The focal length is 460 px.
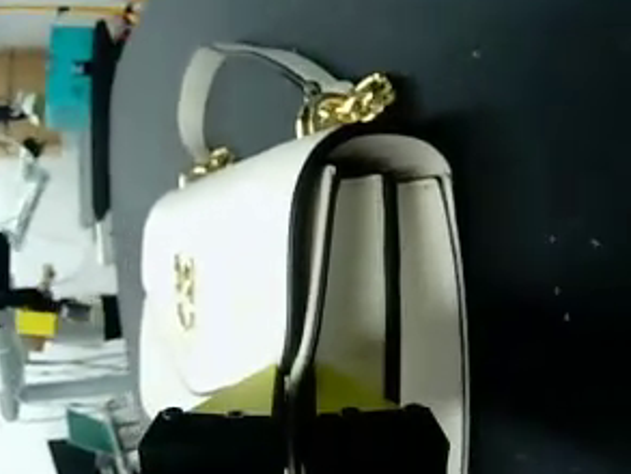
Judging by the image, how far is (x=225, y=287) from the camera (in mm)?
152

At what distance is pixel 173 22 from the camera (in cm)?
38.0

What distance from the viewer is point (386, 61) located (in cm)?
14.2

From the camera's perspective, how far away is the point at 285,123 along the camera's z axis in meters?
0.20

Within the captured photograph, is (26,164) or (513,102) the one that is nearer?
(513,102)

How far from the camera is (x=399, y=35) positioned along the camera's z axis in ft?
0.44

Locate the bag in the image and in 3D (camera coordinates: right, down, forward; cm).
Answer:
[388,283], at (1.9, 1.2, 11.9)

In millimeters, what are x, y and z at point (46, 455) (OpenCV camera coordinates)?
(-1955, 1685, 2688)

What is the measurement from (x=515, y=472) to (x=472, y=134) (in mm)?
95

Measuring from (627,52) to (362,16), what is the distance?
3.87 inches

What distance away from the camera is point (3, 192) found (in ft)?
8.67

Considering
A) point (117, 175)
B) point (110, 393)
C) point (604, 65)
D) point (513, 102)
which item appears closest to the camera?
point (604, 65)

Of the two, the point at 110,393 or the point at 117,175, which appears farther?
the point at 110,393

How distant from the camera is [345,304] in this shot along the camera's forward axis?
12.2 cm

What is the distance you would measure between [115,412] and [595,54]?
2.43 metres

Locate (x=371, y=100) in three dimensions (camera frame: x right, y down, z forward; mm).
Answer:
(18, -43, 140)

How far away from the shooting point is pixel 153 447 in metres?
0.07

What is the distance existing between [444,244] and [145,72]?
48.9cm
